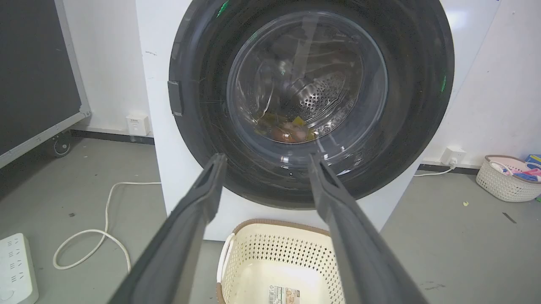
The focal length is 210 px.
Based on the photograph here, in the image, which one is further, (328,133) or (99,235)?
(99,235)

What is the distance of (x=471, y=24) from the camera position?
33.3 centimetres

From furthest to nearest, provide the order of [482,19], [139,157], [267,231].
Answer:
[139,157] → [267,231] → [482,19]

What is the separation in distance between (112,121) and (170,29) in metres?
0.932

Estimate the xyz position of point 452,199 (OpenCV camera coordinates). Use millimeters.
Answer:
(881, 248, 952)

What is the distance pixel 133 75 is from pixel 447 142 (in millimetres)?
1600

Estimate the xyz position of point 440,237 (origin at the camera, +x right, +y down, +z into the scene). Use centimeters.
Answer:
(65.3, 34.4, 75.6)

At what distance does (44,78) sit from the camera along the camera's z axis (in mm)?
749

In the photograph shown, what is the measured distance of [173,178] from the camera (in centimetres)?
49.9

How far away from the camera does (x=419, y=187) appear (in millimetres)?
1011

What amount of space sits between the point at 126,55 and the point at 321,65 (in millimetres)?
895

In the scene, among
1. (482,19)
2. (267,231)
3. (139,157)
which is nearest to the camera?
(482,19)

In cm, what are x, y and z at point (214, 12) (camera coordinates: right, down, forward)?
(-8.3, -20.8, 31.4)

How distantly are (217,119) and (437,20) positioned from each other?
15.43 inches

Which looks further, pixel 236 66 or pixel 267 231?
pixel 267 231

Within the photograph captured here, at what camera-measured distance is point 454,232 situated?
0.784m

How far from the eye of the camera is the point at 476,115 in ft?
3.239

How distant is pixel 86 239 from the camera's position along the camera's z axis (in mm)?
607

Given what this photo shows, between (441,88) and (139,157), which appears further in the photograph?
(139,157)

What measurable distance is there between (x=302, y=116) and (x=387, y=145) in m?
0.181

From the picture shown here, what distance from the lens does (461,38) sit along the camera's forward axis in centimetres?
34.5

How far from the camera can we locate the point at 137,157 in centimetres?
98.7

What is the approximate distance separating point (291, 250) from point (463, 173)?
3.996 feet
